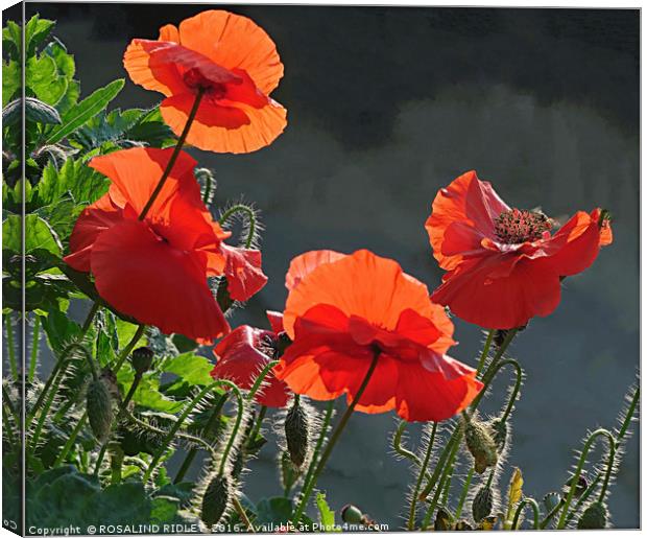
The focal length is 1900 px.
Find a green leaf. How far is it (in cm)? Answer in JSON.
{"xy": [85, 111], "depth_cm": 73.1}
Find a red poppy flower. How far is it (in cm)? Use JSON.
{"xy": [364, 328], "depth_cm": 58.1}
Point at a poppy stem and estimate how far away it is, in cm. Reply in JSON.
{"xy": [334, 441], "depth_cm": 60.3}
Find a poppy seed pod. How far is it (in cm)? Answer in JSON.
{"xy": [296, 434], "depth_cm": 63.5}
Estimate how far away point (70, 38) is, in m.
0.77
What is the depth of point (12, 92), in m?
0.72
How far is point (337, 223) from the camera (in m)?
0.80
